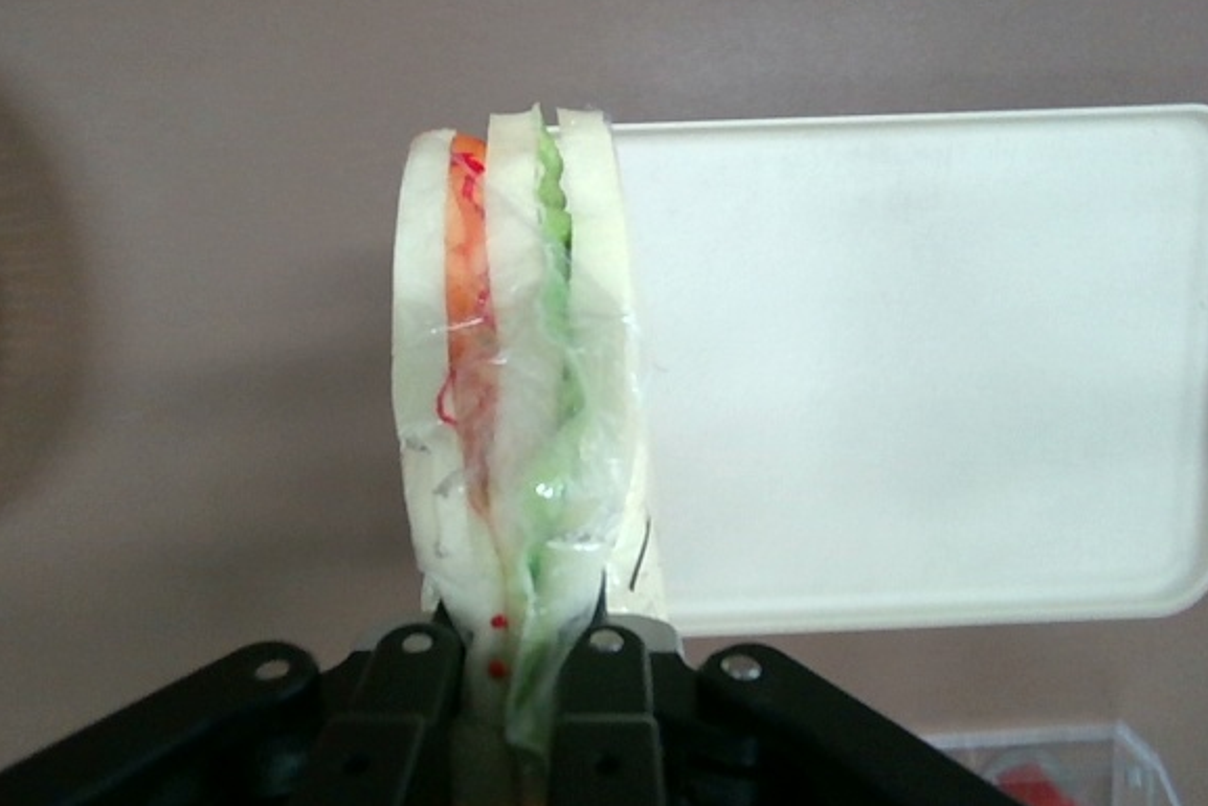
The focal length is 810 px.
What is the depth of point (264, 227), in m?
0.409
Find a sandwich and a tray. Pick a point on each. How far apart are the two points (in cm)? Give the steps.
Sandwich: at (516, 413), depth ≈ 13.8 cm
Tray: at (945, 369), depth ≈ 42.2 cm
Gap across the image ≈ 19.6 cm
Depth gap = 42.2 - 13.8 = 28.4 cm
Distance = √(gap across the image² + depth gap²) = √(19.6² + 28.4²) = 34.5 cm
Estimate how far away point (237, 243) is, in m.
0.410
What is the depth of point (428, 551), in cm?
13.1
